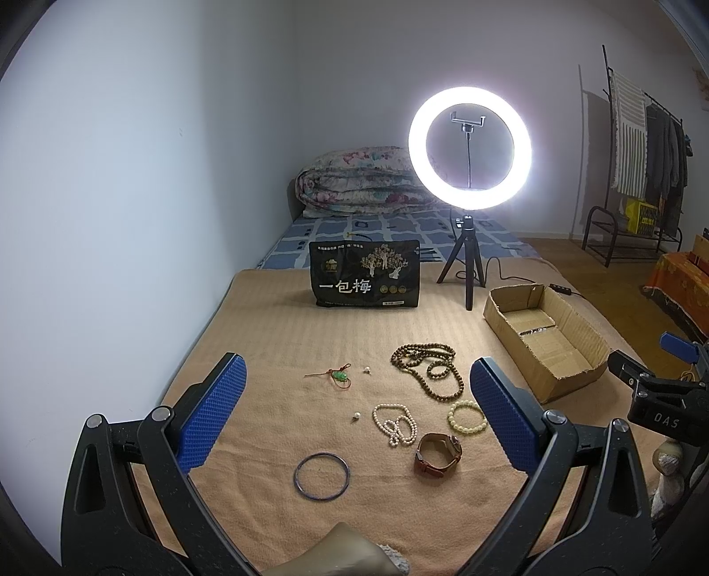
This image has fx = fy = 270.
<question>More than 1000 mm between the camera and the spot at (x=239, y=79)? Write 1 for yes and 0 for no.</question>
<answer>0</answer>
<question>More than 3000 mm between the camera and the folded quilt near (x=368, y=182)? Write 1 for yes and 0 for no.</question>
<answer>0</answer>
<question>More than 300 mm between the camera and the tan blanket near (x=275, y=337)? Write 1 for yes and 0 for no.</question>
<answer>1</answer>
<question>More than 1000 mm between the camera and the black printed bag near (x=366, y=275)? Write 1 for yes and 0 for no.</question>
<answer>0</answer>
<question>More than 200 mm between the camera and the brown leather watch near (x=438, y=454)? Write 1 for yes and 0 for no.</question>
<answer>1</answer>
<question>More than 260 mm between the camera and the tripod near (x=469, y=146)? Write 1 for yes and 0 for no.</question>
<answer>1</answer>
<question>Does the spot at (x=410, y=203) fall at a range of less than 900 mm from the camera? Write 1 for yes and 0 for no.</question>
<answer>0</answer>
